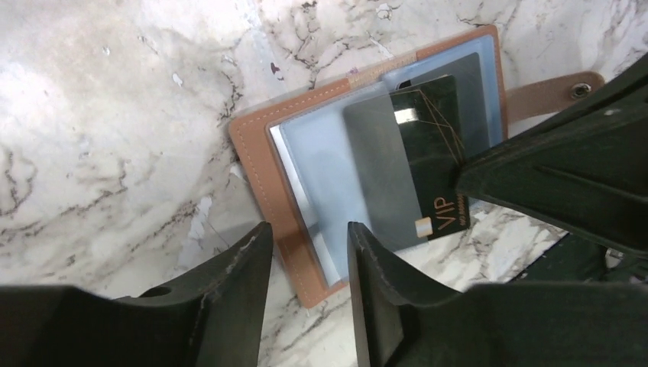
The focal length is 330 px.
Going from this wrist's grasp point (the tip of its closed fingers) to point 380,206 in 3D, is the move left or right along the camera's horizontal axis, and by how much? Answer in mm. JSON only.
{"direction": "right", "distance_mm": 34}

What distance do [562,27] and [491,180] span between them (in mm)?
142

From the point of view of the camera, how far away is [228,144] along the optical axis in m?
0.140

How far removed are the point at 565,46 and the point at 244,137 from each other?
0.735 feet

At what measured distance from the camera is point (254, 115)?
13.9 cm

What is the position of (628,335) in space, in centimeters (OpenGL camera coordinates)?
(2.9, -1.4, -3.1)

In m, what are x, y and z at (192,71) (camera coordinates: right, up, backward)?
(-0.052, 0.045, -0.128)

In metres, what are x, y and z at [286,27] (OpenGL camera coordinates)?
(-0.017, 0.068, -0.139)

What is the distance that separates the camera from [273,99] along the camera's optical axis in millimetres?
144

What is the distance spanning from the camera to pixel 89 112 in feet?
0.382

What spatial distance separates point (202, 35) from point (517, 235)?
24.8cm

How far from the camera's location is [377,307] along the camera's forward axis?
0.066 meters

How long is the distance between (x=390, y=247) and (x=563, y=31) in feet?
0.612

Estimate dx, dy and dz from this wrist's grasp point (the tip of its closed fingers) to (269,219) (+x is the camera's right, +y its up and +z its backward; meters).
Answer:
(-0.019, 0.004, -0.004)

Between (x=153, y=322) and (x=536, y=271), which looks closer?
(x=153, y=322)

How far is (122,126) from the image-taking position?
0.122 metres

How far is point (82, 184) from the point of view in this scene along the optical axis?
121 mm

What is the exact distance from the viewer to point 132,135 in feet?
0.407

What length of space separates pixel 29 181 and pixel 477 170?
0.179 metres

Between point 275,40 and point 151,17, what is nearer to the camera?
point 151,17

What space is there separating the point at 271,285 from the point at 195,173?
67mm

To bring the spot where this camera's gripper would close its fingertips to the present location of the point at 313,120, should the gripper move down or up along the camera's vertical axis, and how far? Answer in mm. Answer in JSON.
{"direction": "up", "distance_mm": 49}

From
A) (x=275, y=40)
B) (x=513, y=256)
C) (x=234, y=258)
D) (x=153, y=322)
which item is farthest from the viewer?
(x=513, y=256)

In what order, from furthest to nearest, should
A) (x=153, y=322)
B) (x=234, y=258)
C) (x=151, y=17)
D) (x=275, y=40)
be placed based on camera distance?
(x=275, y=40), (x=151, y=17), (x=234, y=258), (x=153, y=322)

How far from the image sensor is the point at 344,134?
15.5 centimetres

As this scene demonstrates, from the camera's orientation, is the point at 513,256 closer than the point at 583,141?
No

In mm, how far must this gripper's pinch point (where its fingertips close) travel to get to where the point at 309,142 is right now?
39
